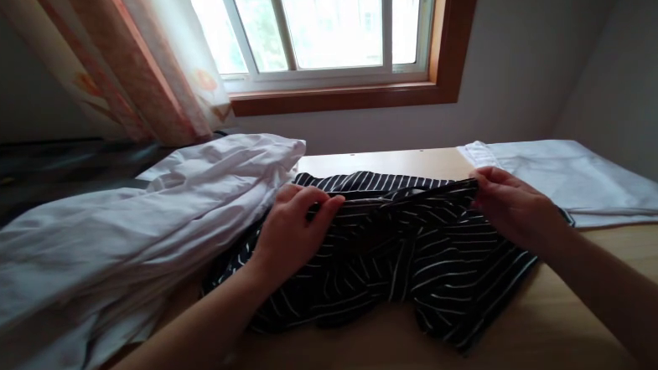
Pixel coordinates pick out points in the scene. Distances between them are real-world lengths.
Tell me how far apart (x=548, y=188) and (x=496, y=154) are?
6.27 inches

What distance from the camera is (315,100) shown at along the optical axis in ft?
3.53

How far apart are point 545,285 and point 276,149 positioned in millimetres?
479

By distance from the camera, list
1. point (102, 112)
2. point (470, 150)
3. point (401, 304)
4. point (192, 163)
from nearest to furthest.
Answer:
point (401, 304) < point (192, 163) < point (470, 150) < point (102, 112)

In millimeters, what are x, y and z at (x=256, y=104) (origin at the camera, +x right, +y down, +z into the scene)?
(-278, -424, 1100)

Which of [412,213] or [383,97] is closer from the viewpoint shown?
[412,213]

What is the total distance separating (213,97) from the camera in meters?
1.04

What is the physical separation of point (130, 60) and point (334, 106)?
0.63m

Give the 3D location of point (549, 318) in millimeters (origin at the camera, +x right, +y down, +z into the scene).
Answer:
(228, 186, 251)

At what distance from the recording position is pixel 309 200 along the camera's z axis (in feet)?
0.95

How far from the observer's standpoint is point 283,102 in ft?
3.57

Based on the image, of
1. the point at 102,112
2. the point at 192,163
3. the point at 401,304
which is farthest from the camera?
the point at 102,112

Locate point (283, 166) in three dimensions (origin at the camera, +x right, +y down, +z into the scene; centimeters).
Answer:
(-8.9, -4.9, 56.0)

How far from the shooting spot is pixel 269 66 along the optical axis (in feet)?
5.75

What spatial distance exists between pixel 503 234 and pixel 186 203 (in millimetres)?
388

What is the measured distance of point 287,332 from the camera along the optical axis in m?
0.27

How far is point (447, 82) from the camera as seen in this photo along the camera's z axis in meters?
1.02

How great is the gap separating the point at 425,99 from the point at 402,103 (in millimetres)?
99

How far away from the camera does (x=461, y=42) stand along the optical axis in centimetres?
91.1

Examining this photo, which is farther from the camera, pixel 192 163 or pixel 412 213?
pixel 192 163

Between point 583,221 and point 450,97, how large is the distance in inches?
35.63

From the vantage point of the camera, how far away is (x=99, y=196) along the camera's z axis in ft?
1.21
